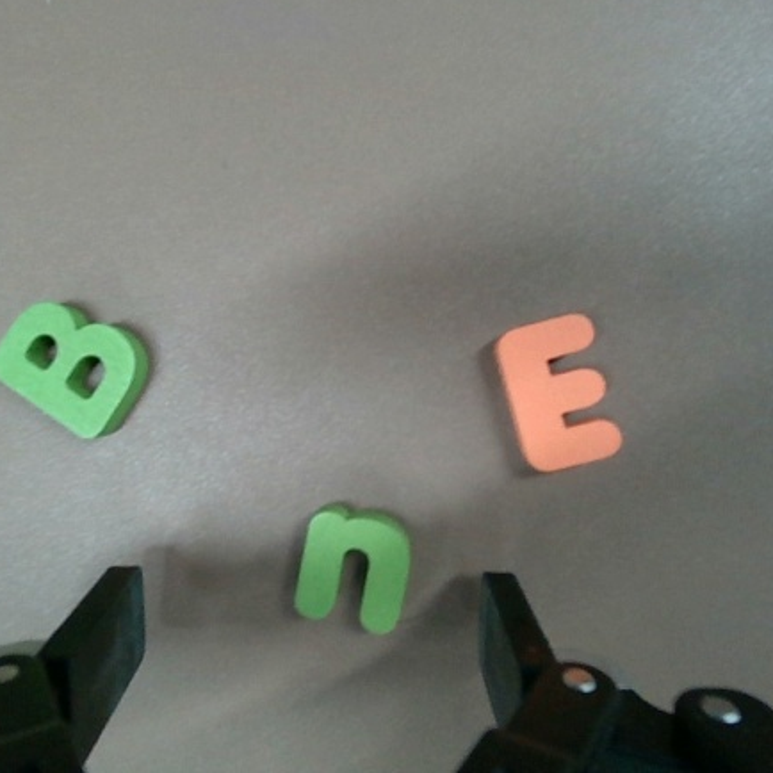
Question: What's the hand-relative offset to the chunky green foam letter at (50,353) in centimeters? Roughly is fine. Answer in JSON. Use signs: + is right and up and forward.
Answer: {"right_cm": -6, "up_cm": 6, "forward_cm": 0}

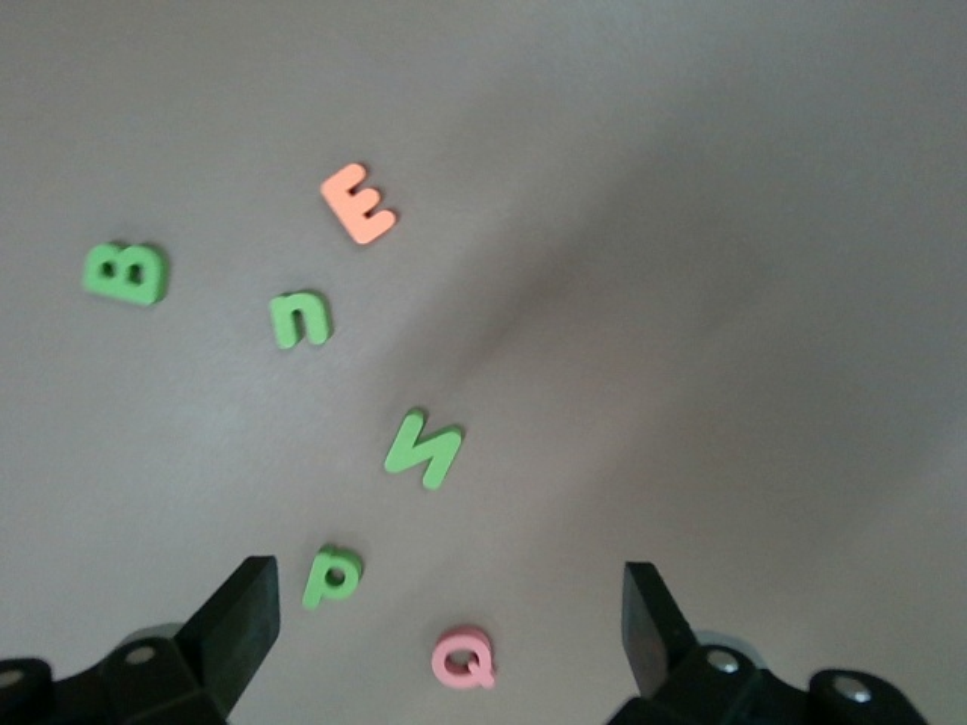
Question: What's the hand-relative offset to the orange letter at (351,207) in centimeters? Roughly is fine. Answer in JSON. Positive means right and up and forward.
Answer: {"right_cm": -5, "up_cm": 12, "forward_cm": 10}

